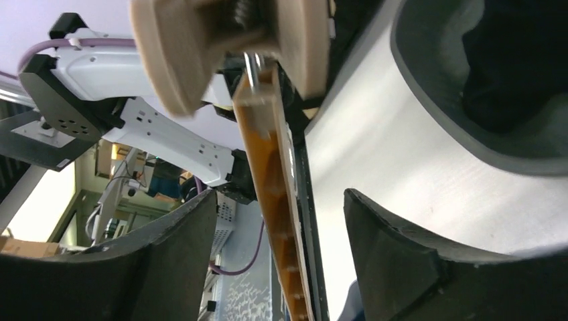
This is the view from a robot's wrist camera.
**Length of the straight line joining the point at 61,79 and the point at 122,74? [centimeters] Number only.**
6.6

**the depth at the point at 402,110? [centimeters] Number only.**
34.6

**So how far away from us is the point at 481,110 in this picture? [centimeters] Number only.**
20.9

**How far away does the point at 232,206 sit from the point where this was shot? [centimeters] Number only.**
89.7

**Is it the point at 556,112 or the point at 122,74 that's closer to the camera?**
point at 556,112

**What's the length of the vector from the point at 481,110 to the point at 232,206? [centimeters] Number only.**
77.2

